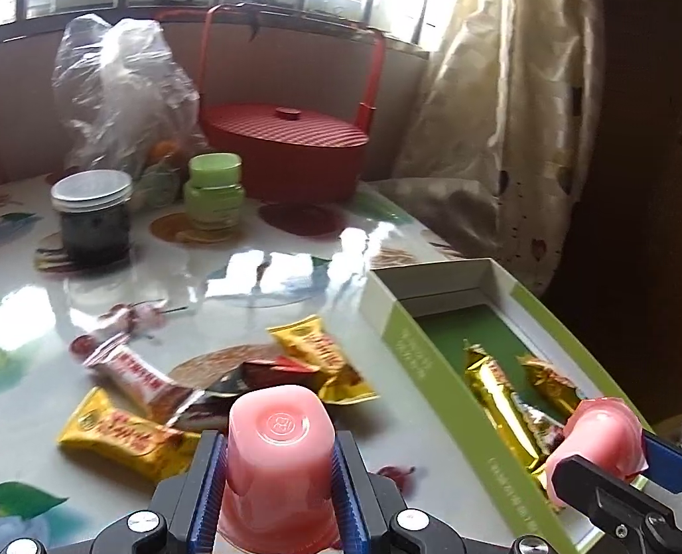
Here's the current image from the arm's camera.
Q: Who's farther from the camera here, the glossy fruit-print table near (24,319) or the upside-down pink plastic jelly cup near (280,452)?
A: The glossy fruit-print table
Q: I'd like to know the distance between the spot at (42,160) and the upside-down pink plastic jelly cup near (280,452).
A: 21.9 in
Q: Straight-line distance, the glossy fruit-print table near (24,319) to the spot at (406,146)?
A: 28.5 in
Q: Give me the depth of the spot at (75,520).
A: 5.4 in
